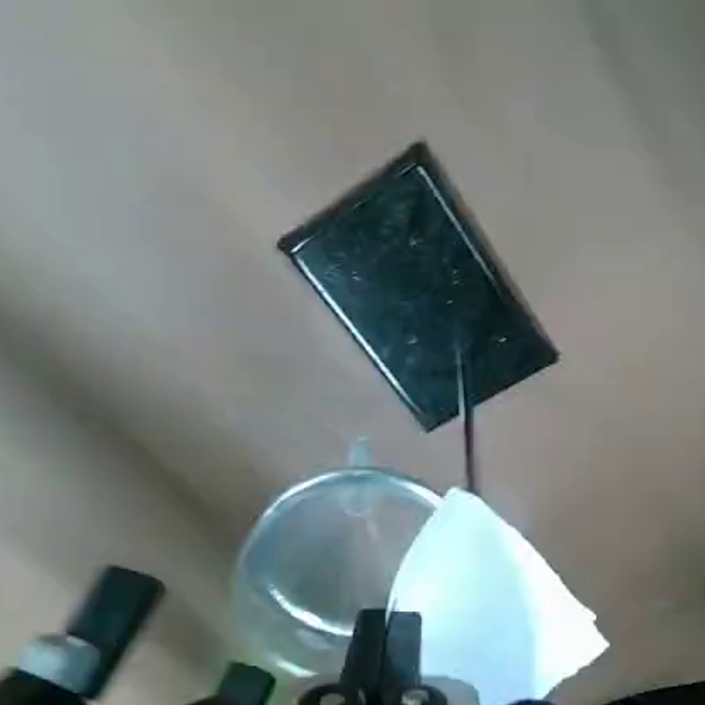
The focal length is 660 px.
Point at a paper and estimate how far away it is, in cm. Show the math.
Position in the image: (507, 629)
Edge pixels: (415, 540), (549, 689)
Apparent size = sqrt((549 - 415)^2 + (689 - 540)^2) = 200 px
Physical size ≈ 5.4 cm
Depth = focal length * physical size / apparent size = 660 * 5.4 / 200 = 17.8 cm
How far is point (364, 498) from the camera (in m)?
0.23
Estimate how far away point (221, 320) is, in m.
0.54
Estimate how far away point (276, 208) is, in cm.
49.4
